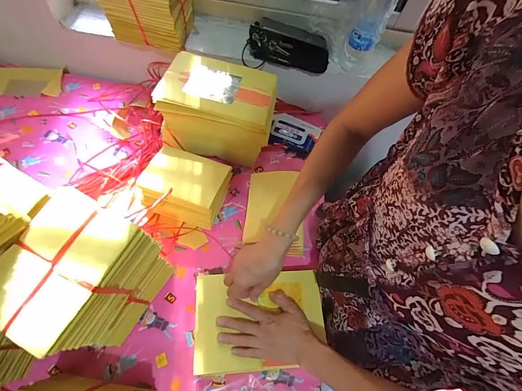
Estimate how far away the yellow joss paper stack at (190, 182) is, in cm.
60.1
